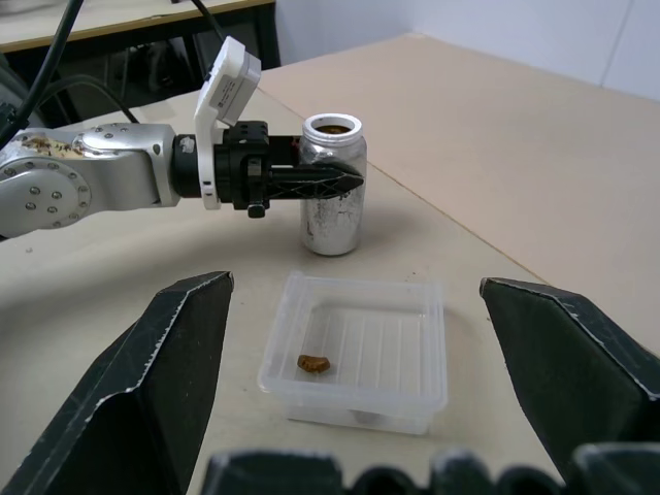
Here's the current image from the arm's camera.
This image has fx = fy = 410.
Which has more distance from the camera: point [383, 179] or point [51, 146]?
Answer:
point [383, 179]
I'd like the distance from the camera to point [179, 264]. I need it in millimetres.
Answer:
about 357 millimeters
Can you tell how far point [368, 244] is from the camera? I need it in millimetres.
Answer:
about 362 millimeters
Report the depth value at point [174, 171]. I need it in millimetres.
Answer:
about 294 millimeters
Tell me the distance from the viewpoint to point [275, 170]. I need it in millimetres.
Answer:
about 295 millimeters
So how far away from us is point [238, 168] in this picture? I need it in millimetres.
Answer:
about 287 millimeters
